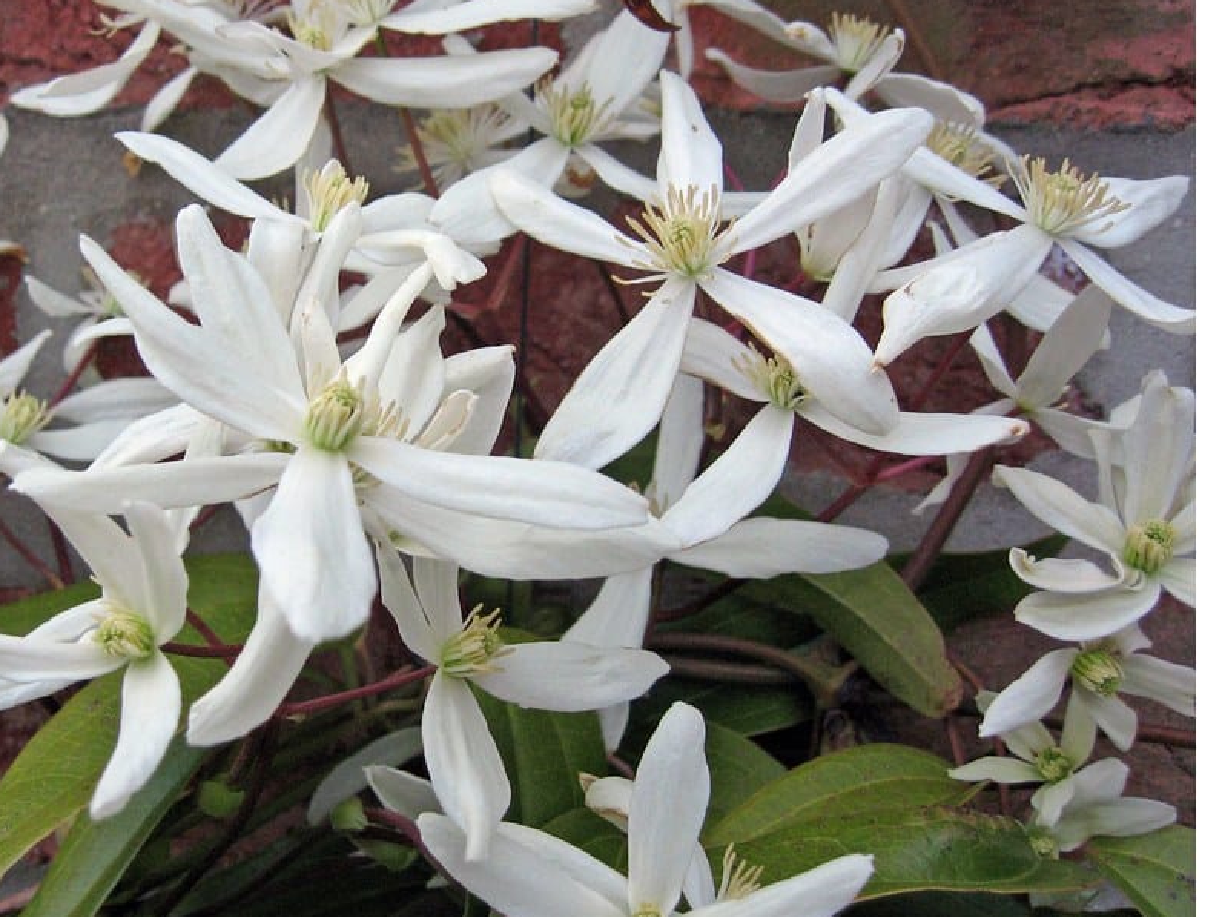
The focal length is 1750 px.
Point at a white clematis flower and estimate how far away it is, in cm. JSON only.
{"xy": [648, 880], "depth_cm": 25.2}
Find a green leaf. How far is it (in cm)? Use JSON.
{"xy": [915, 853], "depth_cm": 26.1}
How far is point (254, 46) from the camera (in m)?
0.308
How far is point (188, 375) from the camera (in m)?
0.229
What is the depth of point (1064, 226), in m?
0.292
